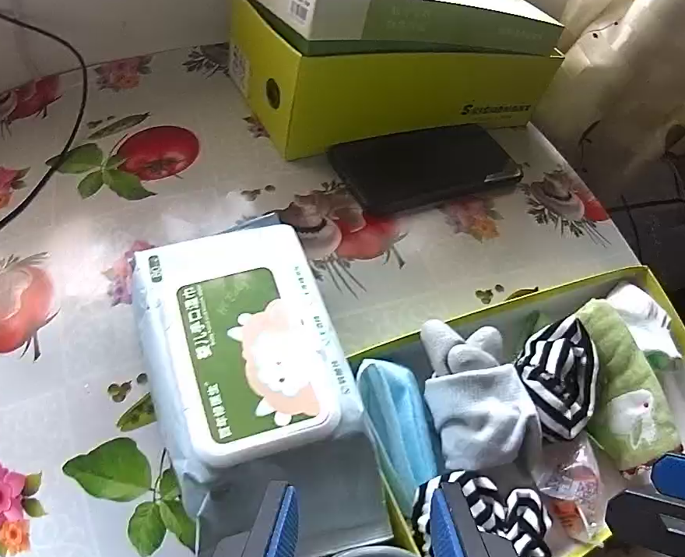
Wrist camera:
**Question:** I'd like the distance from the camera to the point at (367, 297).
A: 5.1 cm
B: 9.3 cm
C: 17.1 cm
D: 31.4 cm
**Answer:** D

**Question:** I'd like the distance from the camera to the point at (150, 415).
A: 45.2 cm
B: 24.6 cm
**Answer:** B

**Question:** I'd like the distance from the camera to the point at (205, 402).
A: 55.9 cm
B: 32.6 cm
C: 19.0 cm
D: 95.7 cm
**Answer:** C

**Question:** I'd like the distance from the camera to the point at (499, 468).
A: 12.2 cm
B: 42.9 cm
C: 22.9 cm
**Answer:** C

